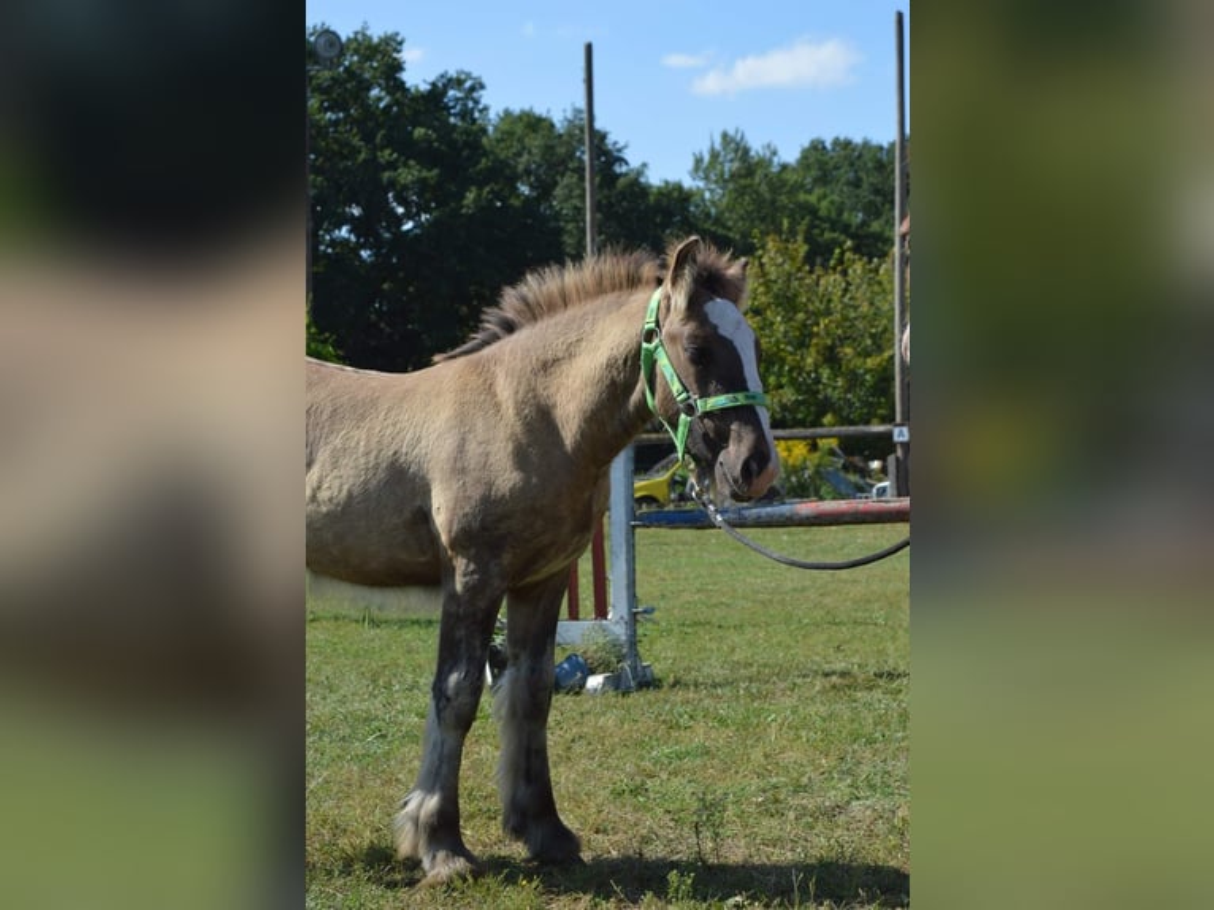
What distance separates the dun colored horse at 522,490 from the camera? Answer in m.

Roughly 3.12 metres.

Depth to the lead rope, please. Answer in m.

Roughly 3.40 metres.

